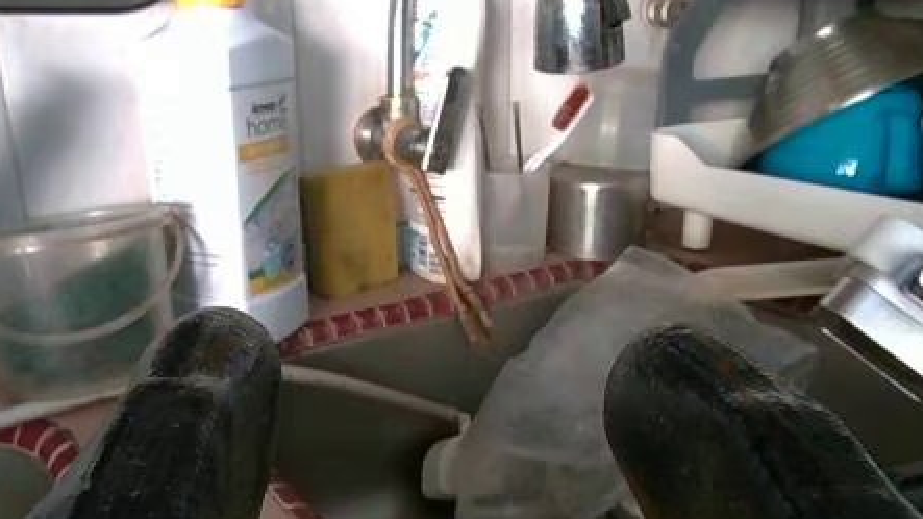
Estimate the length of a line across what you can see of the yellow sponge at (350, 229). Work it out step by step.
Actual size ≈ 9.4 cm
Opposite edges: (346, 167), (356, 293)
Size in pixels = √((356 − 346)² + (293 − 167)²) = 126 px
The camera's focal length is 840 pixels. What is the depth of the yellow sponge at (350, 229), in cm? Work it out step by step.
Depth = focal length × actual size / size in pixels = 840 × 9.4 / 126 = 62.7 cm
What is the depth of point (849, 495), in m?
0.065
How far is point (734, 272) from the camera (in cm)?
62.8
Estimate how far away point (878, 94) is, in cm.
63.6
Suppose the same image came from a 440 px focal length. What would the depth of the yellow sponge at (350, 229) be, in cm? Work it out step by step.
Depth = focal length × actual size / size in pixels = 440 × 9.4 / 126 = 32.8 cm
